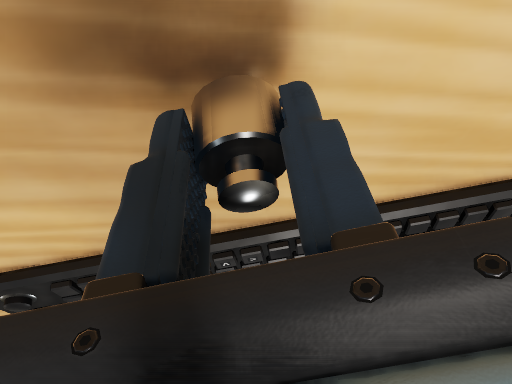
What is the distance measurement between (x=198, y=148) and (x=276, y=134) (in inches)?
0.99

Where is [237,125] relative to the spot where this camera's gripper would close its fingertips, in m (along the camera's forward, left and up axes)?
(-0.023, 0.000, -0.002)

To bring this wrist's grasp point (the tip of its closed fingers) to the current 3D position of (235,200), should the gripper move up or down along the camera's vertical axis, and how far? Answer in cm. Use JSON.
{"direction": "down", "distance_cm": 2.5}

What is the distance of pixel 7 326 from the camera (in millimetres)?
71

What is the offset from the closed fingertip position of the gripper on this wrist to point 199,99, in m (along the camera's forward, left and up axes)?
(-0.009, 0.013, 0.009)

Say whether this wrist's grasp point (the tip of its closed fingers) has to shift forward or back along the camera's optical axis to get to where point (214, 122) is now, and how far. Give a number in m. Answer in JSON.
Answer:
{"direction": "back", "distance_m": 0.019}

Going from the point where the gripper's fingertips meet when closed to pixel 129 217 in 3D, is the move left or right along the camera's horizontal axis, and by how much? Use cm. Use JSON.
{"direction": "left", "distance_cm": 2.5}

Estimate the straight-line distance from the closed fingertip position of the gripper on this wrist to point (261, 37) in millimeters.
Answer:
42

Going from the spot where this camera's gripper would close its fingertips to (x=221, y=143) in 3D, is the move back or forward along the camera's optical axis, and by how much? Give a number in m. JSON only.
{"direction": "back", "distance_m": 0.023}

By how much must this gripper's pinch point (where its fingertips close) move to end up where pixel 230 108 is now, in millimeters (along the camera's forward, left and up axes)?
(-19, 2, 4)

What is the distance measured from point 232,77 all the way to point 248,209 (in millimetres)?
44

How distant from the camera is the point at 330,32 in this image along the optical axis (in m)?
0.169

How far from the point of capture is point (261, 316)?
0.202 feet

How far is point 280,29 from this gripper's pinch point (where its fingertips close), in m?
0.045

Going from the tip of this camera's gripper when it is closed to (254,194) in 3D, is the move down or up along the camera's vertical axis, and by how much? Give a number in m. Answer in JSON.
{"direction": "down", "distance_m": 0.023}

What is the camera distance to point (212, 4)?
0.151 metres

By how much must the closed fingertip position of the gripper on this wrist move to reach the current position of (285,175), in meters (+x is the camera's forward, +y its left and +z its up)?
(0.101, -0.023, -0.012)

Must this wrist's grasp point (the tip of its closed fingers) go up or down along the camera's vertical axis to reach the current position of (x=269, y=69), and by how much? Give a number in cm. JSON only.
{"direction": "up", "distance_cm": 3.0}

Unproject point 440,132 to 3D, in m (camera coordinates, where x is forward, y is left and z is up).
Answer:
(0.237, -0.103, 0.033)

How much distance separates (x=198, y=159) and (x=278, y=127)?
0.028m
